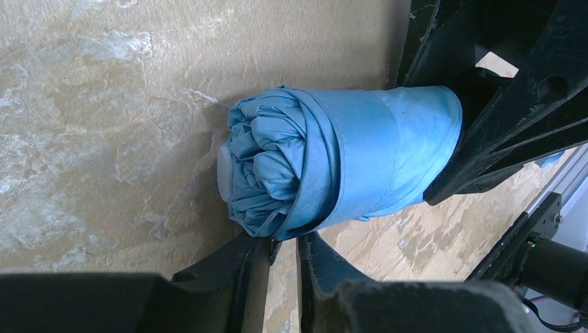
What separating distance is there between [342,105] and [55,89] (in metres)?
0.09

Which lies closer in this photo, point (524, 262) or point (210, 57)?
point (210, 57)

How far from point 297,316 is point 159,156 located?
128 millimetres

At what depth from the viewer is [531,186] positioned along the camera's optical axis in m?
0.35

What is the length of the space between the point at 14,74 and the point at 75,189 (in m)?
0.04

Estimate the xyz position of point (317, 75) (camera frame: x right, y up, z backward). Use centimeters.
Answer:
(0.9, 4.6, -14.7)

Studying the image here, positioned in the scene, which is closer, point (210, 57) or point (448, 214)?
point (210, 57)

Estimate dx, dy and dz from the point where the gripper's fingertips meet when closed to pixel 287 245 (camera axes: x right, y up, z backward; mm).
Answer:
(2, -18, -16)

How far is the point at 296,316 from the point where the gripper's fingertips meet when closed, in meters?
0.07

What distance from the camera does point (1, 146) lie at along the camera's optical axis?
0.09 meters

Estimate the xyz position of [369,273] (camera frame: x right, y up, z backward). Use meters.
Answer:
(0.051, -0.075, -0.214)

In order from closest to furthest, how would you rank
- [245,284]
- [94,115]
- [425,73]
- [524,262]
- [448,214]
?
[245,284]
[94,115]
[425,73]
[448,214]
[524,262]

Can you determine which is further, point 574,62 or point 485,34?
point 485,34

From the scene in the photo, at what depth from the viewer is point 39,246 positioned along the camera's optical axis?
10.1 centimetres

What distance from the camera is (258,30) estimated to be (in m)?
0.12

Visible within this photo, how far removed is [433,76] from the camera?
5.97 inches

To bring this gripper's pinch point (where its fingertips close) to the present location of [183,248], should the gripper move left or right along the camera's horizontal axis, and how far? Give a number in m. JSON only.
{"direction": "left", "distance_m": 0.043}

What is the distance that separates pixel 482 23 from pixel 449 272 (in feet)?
0.75

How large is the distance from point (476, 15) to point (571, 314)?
380 millimetres

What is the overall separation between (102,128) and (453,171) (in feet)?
0.47

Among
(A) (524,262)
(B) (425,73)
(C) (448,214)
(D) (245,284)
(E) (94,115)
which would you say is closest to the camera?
(D) (245,284)

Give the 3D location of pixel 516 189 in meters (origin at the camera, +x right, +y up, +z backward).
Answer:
(0.245, -0.023, -0.331)

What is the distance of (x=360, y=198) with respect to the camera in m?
0.11

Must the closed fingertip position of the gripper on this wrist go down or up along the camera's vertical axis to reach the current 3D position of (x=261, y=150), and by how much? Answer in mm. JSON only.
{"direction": "up", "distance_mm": 31}

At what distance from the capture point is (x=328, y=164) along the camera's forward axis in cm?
10.0

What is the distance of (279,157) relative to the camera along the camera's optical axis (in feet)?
0.32

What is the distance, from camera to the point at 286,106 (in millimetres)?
102
